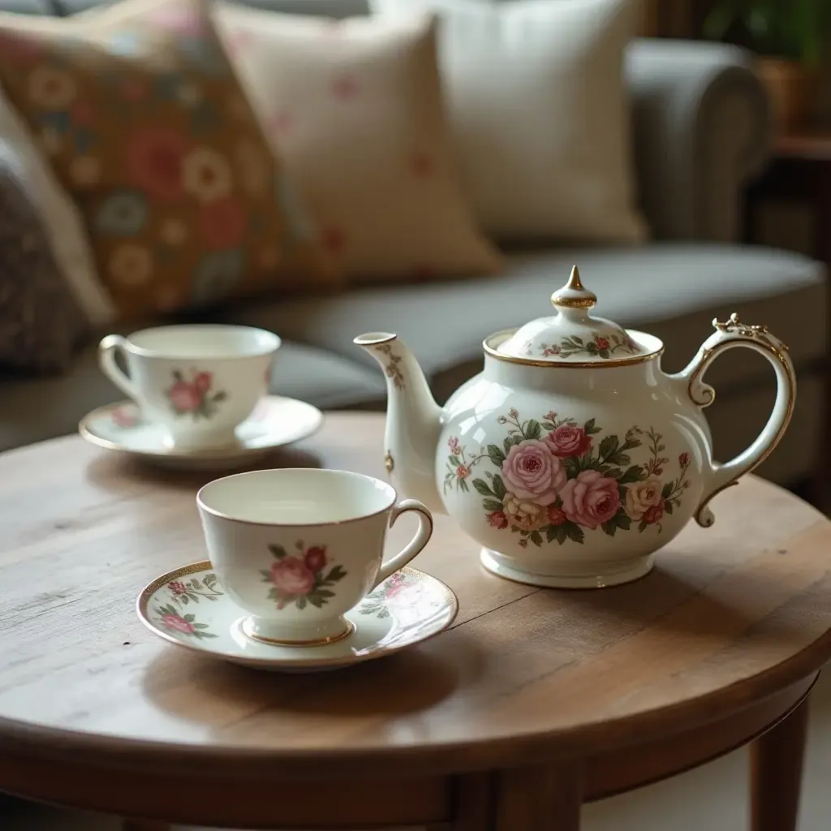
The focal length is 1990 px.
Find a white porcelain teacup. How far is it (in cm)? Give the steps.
Location: (303, 548)
Endpoints: (209, 556), (430, 534)
Size in the image = √((430 - 209)² + (556 - 534)²) = 222 px
Real size ≈ 10.6 cm
Depth = focal length × real size / size in the image = 1990 × 10.6 / 222 = 95.0 cm
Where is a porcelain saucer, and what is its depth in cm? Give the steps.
Location: (222, 635)
Endpoints: (140, 617), (452, 620)
Size in the image = √((452 - 140)² + (620 - 617)²) = 312 px
Real size ≈ 15.2 cm
Depth = focal length × real size / size in the image = 1990 × 15.2 / 312 = 96.9 cm
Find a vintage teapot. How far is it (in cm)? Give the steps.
Location: (571, 443)
Endpoints: (388, 453), (784, 429)
Size in the image = √((784 - 388)² + (453 - 429)²) = 397 px
Real size ≈ 20.5 cm
Depth = focal length × real size / size in the image = 1990 × 20.5 / 397 = 102.8 cm
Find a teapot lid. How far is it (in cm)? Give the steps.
Location: (573, 334)
Endpoints: (491, 336), (659, 341)
Size in the image = √((659 - 491)² + (341 - 336)²) = 168 px
Real size ≈ 8.7 cm
Depth = focal length × real size / size in the image = 1990 × 8.7 / 168 = 103.1 cm
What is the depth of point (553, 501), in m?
1.009
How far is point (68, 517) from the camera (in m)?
1.163
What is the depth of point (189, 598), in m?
0.993
